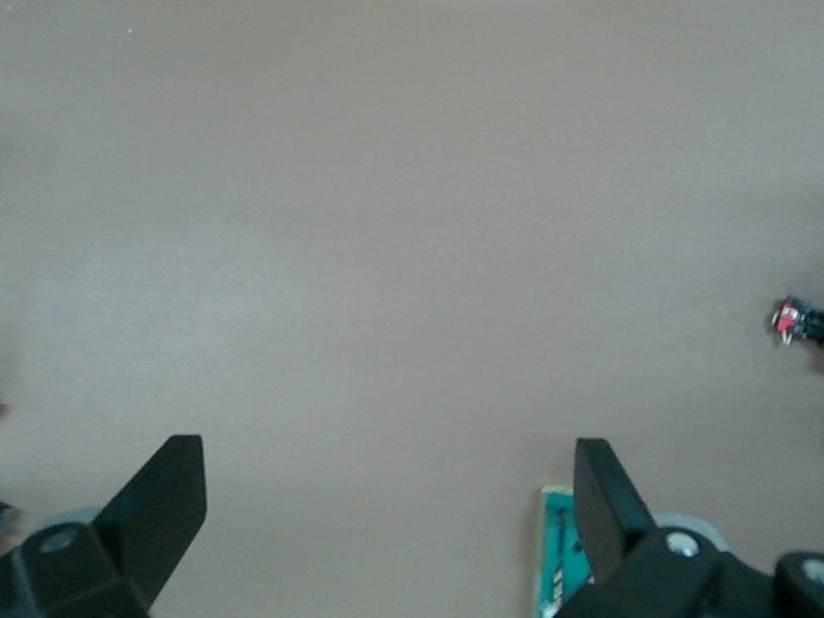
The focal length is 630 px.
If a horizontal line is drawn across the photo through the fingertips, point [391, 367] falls above it.
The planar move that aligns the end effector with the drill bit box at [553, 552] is 10cm right and 18cm down.
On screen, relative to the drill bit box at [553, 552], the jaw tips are higher.
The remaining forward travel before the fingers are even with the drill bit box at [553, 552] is 25cm.
